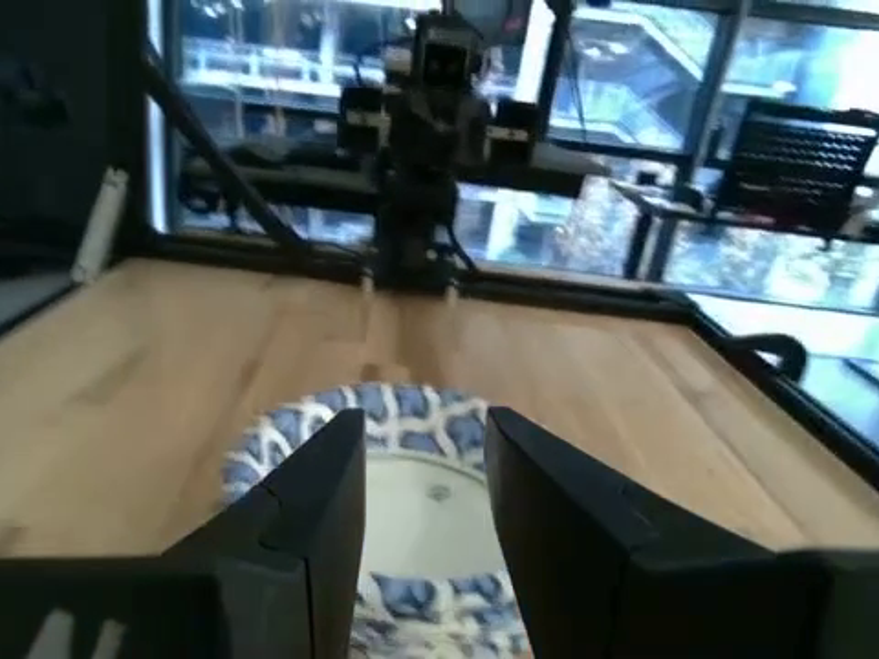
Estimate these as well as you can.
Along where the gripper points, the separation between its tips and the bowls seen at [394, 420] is 22.9 centimeters.
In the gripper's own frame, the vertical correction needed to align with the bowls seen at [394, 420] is 12.6 centimeters down.
